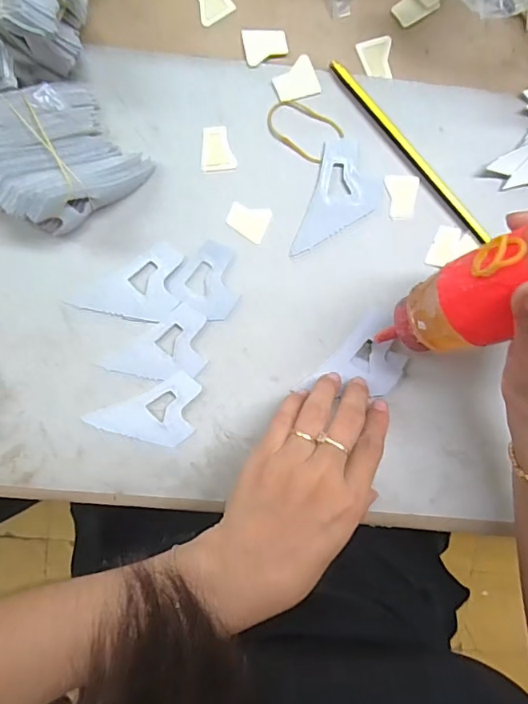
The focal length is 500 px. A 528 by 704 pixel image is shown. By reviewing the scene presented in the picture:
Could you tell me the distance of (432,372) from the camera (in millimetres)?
358

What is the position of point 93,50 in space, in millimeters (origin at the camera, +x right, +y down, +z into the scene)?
(-111, -196, 326)

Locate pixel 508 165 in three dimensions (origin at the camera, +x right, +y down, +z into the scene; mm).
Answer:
(165, -126, 337)

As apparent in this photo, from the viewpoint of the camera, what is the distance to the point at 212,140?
33.5 centimetres

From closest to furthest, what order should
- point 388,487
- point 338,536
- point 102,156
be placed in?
point 338,536 < point 102,156 < point 388,487

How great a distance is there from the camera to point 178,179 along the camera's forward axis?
0.338 meters

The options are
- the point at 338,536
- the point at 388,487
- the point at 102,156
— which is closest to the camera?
the point at 338,536

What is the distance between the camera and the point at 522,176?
340 mm

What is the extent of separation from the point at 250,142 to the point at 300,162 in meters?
0.036

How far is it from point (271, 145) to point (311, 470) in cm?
21.5

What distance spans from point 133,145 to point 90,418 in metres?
0.189

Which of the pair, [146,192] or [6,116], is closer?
[6,116]

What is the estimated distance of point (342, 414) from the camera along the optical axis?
0.992 feet

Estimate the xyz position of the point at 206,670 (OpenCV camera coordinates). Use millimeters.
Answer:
(-22, 124, 196)

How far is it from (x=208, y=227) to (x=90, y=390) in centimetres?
14.0

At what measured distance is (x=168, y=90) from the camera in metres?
0.333

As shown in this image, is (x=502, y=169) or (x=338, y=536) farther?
(x=502, y=169)

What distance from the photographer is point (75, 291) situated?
0.345 meters

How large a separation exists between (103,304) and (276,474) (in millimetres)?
166

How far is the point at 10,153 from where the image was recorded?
291mm

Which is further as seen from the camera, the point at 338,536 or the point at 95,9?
the point at 95,9

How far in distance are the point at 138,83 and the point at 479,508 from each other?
0.383 m

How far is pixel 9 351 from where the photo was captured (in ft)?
1.133
